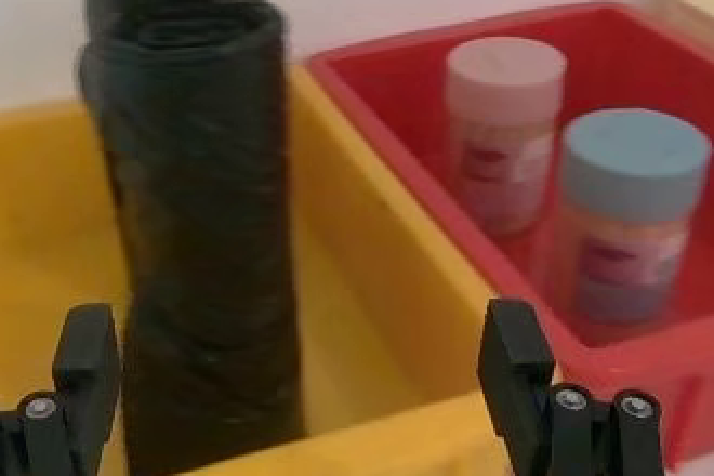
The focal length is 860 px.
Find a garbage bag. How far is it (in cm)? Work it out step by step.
Location: (202, 234)
Edge pixels: (125, 240), (289, 232)
Size in pixels = √((289 − 125)² + (240 − 232)²) = 164 px
Physical size ≈ 4.7 cm
Distance from the camera = focal length × physical size / size in pixels = 860 × 4.7 / 164 = 24.6 cm
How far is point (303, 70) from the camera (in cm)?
41.4
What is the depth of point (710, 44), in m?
0.413
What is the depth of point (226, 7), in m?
0.221
